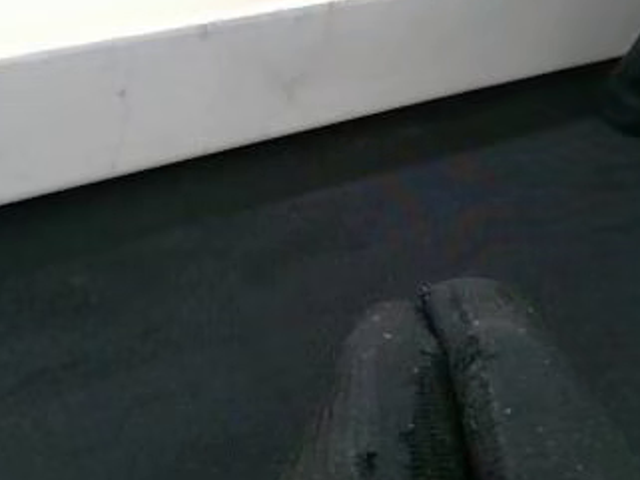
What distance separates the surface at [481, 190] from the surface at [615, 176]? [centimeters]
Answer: 4.2
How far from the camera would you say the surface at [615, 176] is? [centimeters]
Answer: 22.5
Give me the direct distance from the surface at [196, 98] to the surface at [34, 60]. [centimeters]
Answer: 3.9
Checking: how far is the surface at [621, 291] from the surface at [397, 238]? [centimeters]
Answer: 5.5
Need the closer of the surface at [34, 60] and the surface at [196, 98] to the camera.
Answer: surface at [34, 60]
